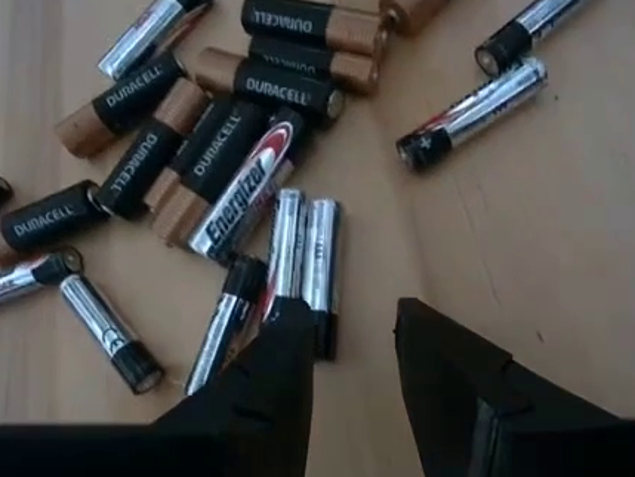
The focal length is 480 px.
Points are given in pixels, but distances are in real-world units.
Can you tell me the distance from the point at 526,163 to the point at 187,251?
100 millimetres

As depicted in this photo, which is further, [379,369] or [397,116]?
[397,116]

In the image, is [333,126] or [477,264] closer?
[477,264]

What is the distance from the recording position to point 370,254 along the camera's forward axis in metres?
0.132

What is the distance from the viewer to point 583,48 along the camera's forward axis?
0.445ft

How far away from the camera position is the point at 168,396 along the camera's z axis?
0.439 feet

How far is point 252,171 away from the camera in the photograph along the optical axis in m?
0.136

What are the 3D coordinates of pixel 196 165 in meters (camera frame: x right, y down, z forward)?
(-0.036, -0.022, 0.142)

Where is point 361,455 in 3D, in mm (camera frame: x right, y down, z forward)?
(11, 53, 117)

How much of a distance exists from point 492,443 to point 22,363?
0.146 m

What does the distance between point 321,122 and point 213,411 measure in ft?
0.335

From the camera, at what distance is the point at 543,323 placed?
0.382 feet

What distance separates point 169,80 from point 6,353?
104mm

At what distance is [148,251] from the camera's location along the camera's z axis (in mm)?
150

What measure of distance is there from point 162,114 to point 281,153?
0.146 feet

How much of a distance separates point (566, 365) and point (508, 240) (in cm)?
3.2

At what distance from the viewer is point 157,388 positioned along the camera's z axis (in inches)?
5.32

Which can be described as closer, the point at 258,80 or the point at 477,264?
the point at 477,264

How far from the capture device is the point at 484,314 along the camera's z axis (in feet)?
0.395

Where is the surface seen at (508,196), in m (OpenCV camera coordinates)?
(0.050, -0.011, 0.128)

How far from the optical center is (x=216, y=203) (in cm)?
13.7
